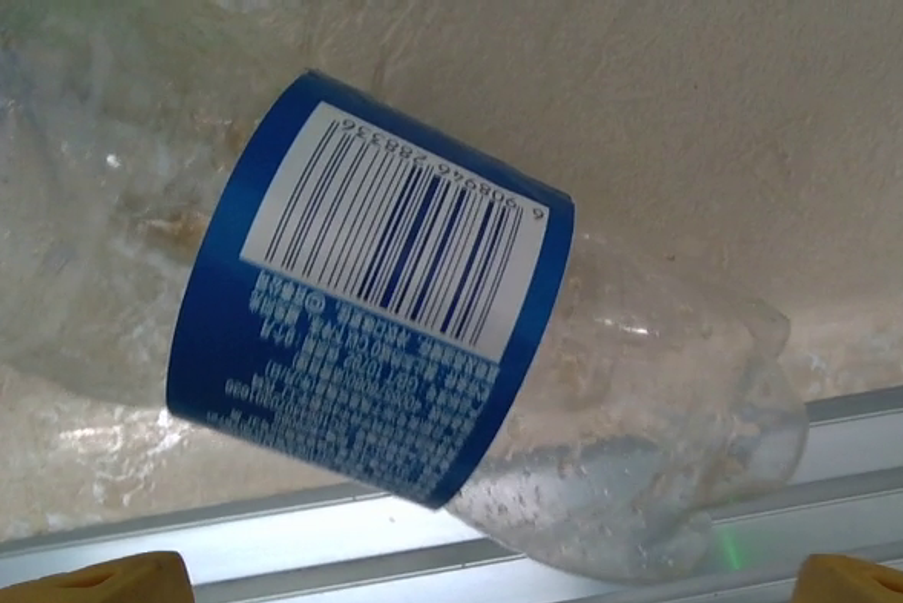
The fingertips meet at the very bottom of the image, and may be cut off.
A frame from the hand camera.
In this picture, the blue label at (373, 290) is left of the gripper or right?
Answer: It's left for the blue label at (373, 290).
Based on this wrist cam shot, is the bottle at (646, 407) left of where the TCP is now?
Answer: no
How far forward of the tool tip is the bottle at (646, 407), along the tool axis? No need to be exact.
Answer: Roughly 2 inches.
